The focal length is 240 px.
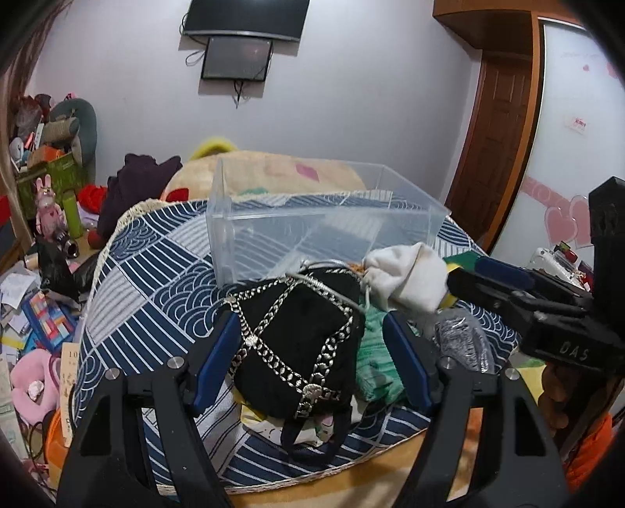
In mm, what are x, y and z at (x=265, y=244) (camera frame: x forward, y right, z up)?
(200, -40, 7)

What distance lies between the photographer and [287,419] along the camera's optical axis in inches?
4.19

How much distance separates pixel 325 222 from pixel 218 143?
1.469m

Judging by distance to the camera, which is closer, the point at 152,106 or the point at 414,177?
the point at 152,106

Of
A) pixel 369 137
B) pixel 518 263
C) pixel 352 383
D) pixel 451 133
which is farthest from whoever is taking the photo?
pixel 451 133

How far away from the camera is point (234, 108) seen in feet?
4.160

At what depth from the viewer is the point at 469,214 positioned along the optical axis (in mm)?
1913

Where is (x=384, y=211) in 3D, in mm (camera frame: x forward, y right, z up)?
(215, 67, 38)

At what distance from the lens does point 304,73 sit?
49.55 inches

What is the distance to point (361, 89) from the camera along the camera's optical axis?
1423mm

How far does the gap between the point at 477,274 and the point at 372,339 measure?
0.080 meters

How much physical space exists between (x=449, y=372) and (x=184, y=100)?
167.4cm

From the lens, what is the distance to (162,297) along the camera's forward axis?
0.190 metres

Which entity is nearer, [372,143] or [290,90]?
[290,90]

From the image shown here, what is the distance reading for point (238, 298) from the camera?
0.510ft

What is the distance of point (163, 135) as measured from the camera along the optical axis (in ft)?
3.913

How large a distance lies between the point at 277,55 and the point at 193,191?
1.211 meters

